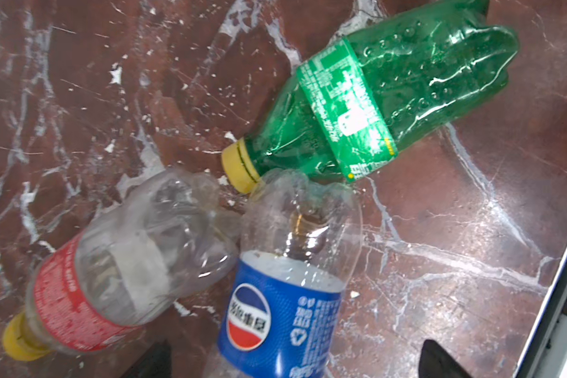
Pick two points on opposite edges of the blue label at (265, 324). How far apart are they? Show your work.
True size ≈ 5.1 cm
Opposite edges: (226, 313), (330, 343)
Size in pixels = sqrt((330 - 226)^2 + (343 - 313)^2) = 108 px
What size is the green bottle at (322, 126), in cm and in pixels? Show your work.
True size ≈ 14.9 cm
Opposite edges: (231, 183), (486, 25)
Size in pixels = sqrt((486 - 231)^2 + (183 - 25)^2) = 300 px
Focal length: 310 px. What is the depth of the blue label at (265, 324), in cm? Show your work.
Depth = focal length * true size / size in pixels = 310 * 5.1 / 108 = 14.6 cm
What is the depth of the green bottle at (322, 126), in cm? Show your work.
Depth = focal length * true size / size in pixels = 310 * 14.9 / 300 = 15.4 cm
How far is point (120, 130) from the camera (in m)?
0.225
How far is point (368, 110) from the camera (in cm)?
16.4
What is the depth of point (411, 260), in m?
0.188
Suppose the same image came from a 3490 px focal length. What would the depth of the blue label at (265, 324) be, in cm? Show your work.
Depth = focal length * true size / size in pixels = 3490 * 5.1 / 108 = 164.8 cm
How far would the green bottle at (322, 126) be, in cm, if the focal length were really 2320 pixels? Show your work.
Depth = focal length * true size / size in pixels = 2320 * 14.9 / 300 = 115.2 cm
